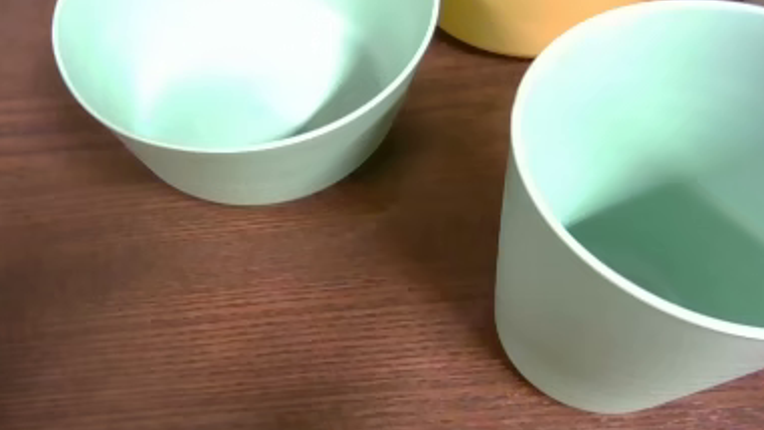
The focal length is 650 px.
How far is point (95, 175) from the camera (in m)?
0.234
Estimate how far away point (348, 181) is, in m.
0.223
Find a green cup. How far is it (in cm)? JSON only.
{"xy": [728, 226], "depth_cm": 16.6}
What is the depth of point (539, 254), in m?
0.123
